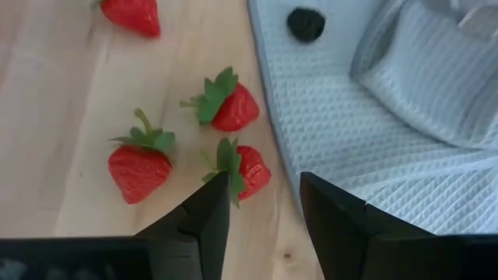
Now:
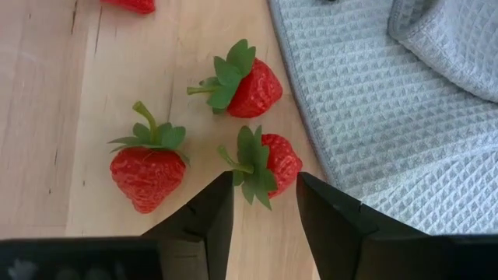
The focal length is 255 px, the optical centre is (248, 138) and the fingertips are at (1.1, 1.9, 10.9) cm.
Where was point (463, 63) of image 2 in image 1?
[408, 103]
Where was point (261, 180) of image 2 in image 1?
[233, 183]
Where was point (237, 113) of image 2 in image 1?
[219, 126]
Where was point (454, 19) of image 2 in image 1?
[402, 68]
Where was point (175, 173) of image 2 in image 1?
[162, 171]
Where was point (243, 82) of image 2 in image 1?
[226, 102]
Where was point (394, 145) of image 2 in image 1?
[349, 165]
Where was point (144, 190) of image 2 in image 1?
[135, 182]
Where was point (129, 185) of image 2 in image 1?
[122, 176]
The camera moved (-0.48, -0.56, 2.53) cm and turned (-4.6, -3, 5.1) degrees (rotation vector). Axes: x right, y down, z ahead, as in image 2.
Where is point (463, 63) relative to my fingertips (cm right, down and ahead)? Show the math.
In image 1: (408, 103)
Lens distortion: small
Corrected for the turn = (408, 103) rotated by (4.6, 3, -5.1) degrees = (425, 65)
Disparity in x = 425 - 463 = -38 px
Pixels from centre = 425 - 248 = 177 px
Depth = (focal length * move right - pixels from centre * move ahead) / disparity = (255 * (-0.48) - 177 * 2.53) / (-38) = (-122.4 - 447.81) / (-38) = -570.21 / (-38) = 15.0 cm
Right of the camera: about 12.8 cm
Down from the camera: about -4.5 cm
From the fingertips = (right, down, depth) - fingertips = (12.8, -4.5, 15.0) - (1.1, 1.9, 10.9) = (11.7, -6.4, 4.1) cm
Between the fingers? no
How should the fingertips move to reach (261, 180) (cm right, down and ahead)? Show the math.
In image 1: (233, 183)
Lens distortion: small, but the point shifts too little to triangulate reliably
Depth by eye: about 12.1 cm
Right of the camera = (x - centre x) * depth / focal length = (261 - 248) * 12.1 / 255 = 0.6 cm
Down from the camera = (y - centre y) * depth / focal length = (180 - 138) * 12.1 / 255 = 2.0 cm
From the fingertips = (right, down, depth) - fingertips = (0.6, 2.0, 12.1) - (1.1, 1.9, 10.9) = (-0.5, 0.1, 1.2) cm
Between the fingers? maybe
